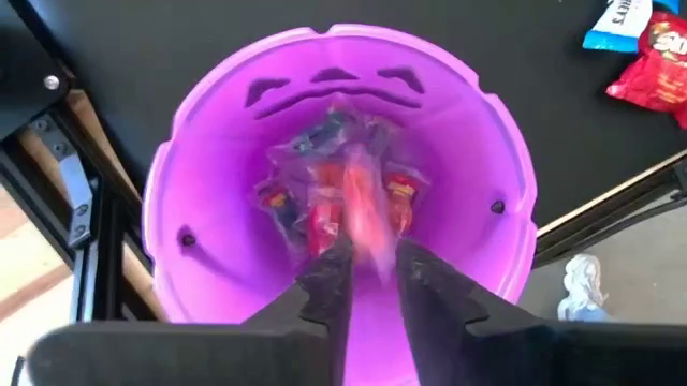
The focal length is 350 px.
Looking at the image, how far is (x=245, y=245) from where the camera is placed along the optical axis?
23.7 centimetres

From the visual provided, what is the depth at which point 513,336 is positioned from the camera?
46mm

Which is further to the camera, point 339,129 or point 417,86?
point 339,129

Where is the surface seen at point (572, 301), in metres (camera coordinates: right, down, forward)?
(0.751, 0.352, 1.140)

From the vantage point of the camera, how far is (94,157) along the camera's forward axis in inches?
10.80

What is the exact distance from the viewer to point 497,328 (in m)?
0.057

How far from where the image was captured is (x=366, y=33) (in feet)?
0.456

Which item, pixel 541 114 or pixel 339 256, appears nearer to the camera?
pixel 339 256

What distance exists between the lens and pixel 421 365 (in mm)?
81

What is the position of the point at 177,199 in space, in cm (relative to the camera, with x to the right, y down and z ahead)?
(-8.3, 0.2, 17.0)

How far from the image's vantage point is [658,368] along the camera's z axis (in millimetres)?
36

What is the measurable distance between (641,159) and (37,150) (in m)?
0.487

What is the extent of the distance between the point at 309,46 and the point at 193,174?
0.087 m

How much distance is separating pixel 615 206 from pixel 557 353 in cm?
31.4

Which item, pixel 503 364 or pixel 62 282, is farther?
pixel 62 282

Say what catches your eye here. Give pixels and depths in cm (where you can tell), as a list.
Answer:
- purple basket [216,139]: 18.4 cm
- blurred pinkish candy [365,209]

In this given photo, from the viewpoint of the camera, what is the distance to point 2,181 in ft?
0.907

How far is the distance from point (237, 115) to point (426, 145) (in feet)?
0.405
